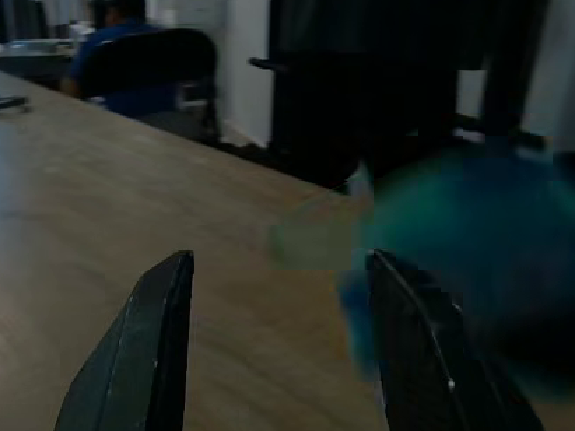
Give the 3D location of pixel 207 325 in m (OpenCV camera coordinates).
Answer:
(-0.044, 0.061, 0.318)

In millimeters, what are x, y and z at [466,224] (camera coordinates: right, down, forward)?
(51, 3, 167)

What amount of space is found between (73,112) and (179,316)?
76.5 centimetres

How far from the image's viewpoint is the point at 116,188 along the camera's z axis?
0.515 m

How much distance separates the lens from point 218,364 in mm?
286

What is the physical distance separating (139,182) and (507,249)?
1.365ft

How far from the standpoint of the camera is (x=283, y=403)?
26.3 cm

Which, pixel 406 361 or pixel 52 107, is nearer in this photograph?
pixel 406 361

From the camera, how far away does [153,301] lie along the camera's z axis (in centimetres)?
8.7

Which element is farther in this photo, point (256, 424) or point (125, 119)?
point (125, 119)

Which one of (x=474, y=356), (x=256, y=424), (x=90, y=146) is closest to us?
(x=474, y=356)

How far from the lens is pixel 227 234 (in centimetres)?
43.2

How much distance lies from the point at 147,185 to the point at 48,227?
11.5 centimetres

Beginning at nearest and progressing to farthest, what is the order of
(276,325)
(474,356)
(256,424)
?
(474,356) → (256,424) → (276,325)

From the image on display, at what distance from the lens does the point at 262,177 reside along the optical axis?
55.8cm

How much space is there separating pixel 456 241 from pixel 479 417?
0.328 feet

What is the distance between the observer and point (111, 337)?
82 millimetres

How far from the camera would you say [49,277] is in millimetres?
355

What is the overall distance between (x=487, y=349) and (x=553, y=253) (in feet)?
0.326

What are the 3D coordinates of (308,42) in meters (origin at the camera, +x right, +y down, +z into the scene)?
(0.037, -0.293, 0.978)

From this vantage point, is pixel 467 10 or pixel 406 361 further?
pixel 467 10

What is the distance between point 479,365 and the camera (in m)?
0.078
